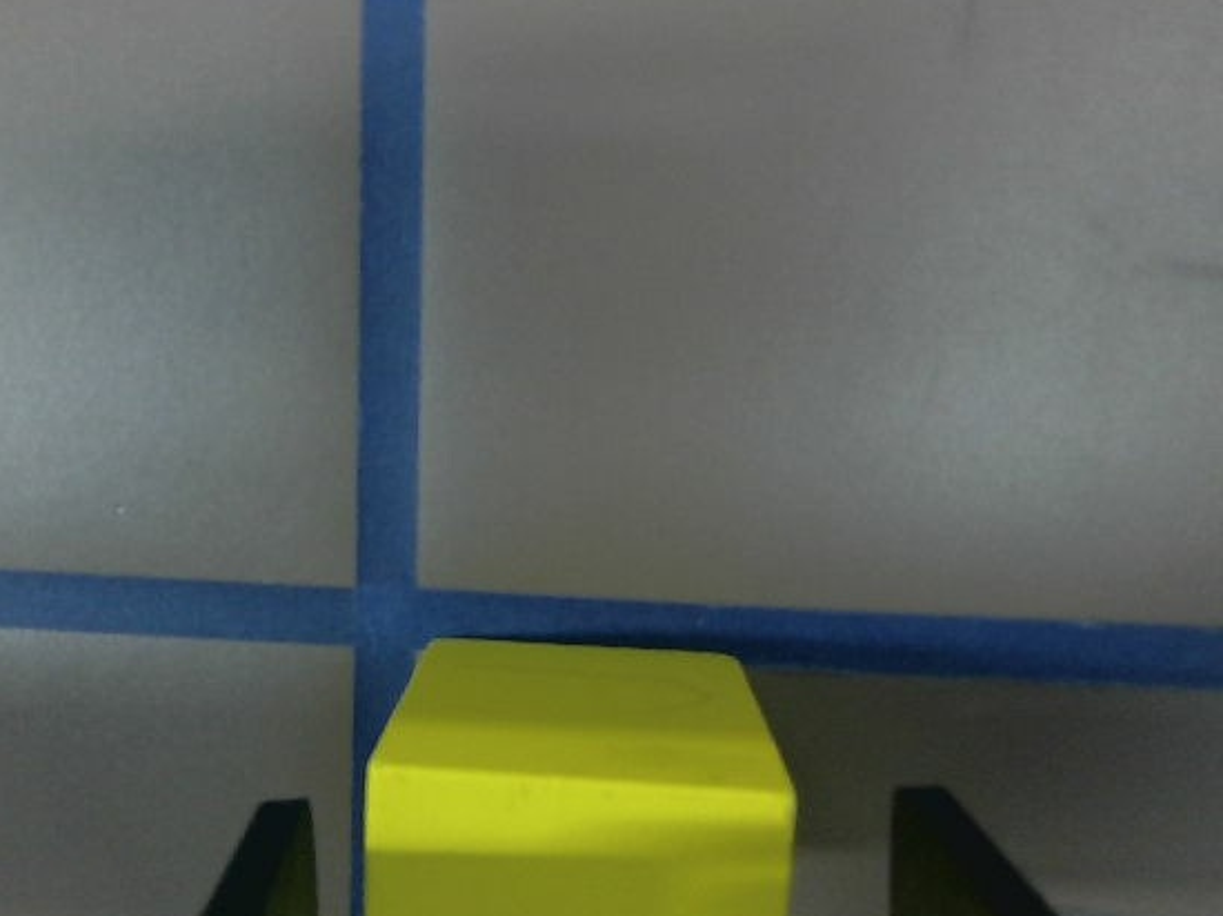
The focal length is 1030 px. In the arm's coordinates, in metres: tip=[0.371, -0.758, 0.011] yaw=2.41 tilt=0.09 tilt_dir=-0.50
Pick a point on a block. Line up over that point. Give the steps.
Block: at (577, 808)
Where the gripper would land: (598, 794)
Error right in the picture ≈ -0.002 m
Error up in the picture ≈ 0.023 m
Picture right, in the arm's axes = (cos(yaw), sin(yaw)) = (cos(2.41), sin(2.41)) = (-0.744, 0.668)
Picture up, in the arm's axes = (-sin(yaw), cos(yaw)) = (-0.668, -0.744)
Move = error right · picture right + error up · picture up = -0.002 · (-0.744, 0.668) + 0.023 · (-0.668, -0.744) = (-0.014, -0.018) m
Goal = tip + move = (0.371, -0.758) + (-0.014, -0.018) = (0.357, -0.776) m
Distance to move = √((-0.014)² + (-0.018)²) = 0.023 m
Already lined up (within 0.02 m)? 0.023 ≥ 0.02, so no
